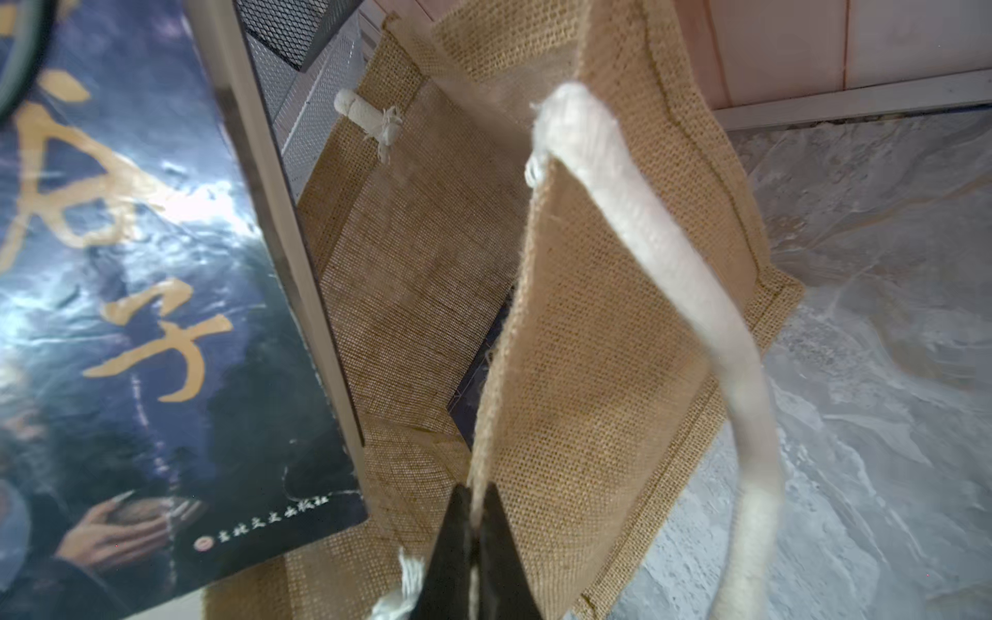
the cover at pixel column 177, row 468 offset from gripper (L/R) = Left by 8.5cm.
